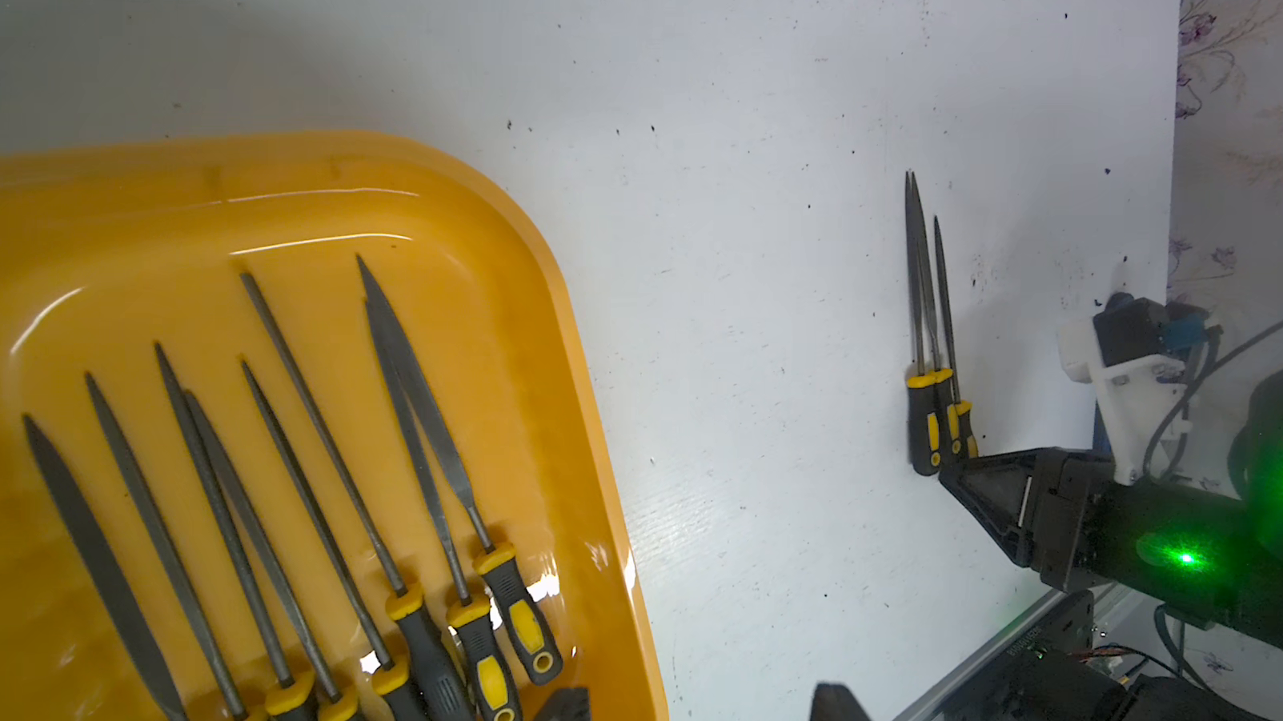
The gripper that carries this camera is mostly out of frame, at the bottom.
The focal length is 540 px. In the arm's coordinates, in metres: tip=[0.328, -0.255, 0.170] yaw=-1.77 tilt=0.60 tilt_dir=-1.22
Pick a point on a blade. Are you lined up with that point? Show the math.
Blade: at (70, 502)
Spot straight below the gripper: (519, 476)
Error right in the image ~ -0.131 m
Error up in the image ~ 0.013 m, ignoring height (the point only appears below the landing spot because of the viewpoint)
Image right, in the arm's axes = (cos(yaw), sin(yaw)) = (cos(-1.77), sin(-1.77)) = (-0.198, -0.980)
Image up, in the arm's axes = (-sin(yaw), cos(yaw)) = (0.980, -0.198)
Move = error right * image right + error up * image up = -0.131 * (-0.198, -0.980) + 0.013 * (0.980, -0.198) = (0.039, 0.126) m
Goal = tip + move = (0.328, -0.255) + (0.039, 0.126) = (0.367, -0.129) m
Length of the move = sqrt(0.039**2 + 0.126**2) = 0.132 m
Lined up (within 0.02 m)? 0.132 >= 0.02, so no
